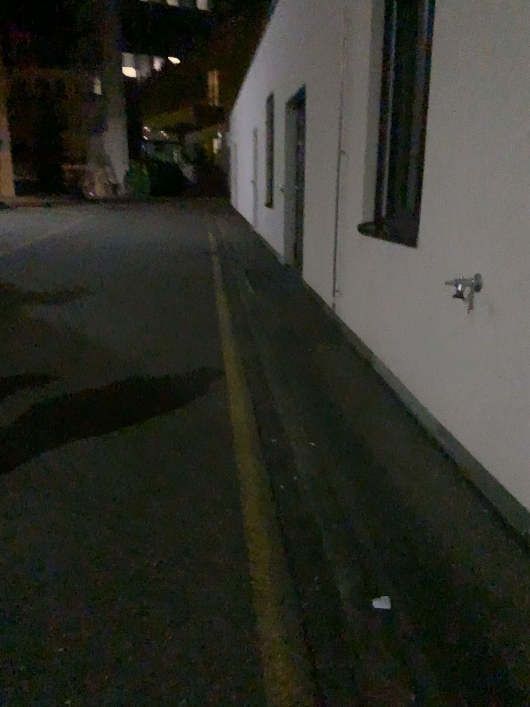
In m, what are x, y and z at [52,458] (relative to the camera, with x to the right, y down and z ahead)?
(-1.04, 0.55, 2.86)

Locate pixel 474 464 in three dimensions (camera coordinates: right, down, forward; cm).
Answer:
(92, 52, 256)

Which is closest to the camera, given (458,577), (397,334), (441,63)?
(458,577)

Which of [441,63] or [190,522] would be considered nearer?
[190,522]

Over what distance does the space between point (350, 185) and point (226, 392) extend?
1.94 m

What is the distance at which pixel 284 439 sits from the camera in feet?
10.2

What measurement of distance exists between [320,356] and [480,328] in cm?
189

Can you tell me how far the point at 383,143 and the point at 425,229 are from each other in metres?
1.36

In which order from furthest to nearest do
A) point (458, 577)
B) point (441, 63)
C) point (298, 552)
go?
point (441, 63)
point (298, 552)
point (458, 577)

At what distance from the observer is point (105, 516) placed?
238cm

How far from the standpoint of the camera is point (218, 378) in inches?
157

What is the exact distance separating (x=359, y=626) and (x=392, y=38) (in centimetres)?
372

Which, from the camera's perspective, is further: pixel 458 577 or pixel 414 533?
pixel 414 533

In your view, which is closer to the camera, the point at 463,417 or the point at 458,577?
the point at 458,577

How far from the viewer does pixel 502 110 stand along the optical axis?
88.1 inches

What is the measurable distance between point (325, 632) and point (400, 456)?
1175 mm

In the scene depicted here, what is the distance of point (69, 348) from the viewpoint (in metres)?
4.47

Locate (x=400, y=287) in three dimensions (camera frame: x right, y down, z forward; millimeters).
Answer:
(822, -352, 3521)

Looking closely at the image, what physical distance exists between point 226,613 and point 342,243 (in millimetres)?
3525

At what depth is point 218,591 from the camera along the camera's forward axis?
1967 mm

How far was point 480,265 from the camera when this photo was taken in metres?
2.45

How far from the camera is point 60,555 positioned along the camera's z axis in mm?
2131

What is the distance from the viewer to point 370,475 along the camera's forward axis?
2676 mm
